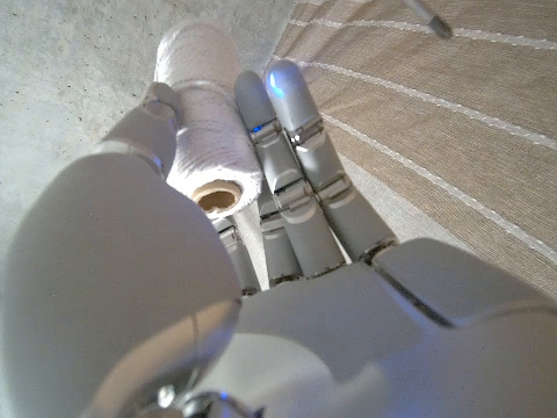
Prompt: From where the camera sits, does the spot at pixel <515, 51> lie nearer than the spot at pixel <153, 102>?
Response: no

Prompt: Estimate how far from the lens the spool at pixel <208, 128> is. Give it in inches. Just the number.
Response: 4.4

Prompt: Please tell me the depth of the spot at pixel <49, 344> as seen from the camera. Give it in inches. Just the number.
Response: 1.4

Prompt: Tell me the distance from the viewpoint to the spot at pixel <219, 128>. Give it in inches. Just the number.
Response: 4.5

